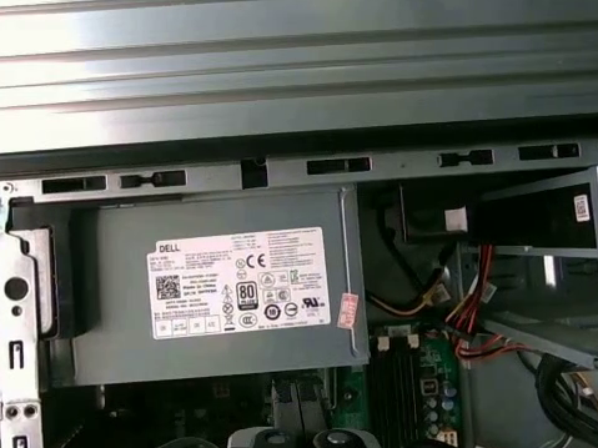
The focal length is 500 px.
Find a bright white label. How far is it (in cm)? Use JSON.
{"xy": [246, 281], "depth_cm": 21.6}
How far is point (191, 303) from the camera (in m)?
0.215
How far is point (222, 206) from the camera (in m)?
0.217
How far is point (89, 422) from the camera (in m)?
0.289
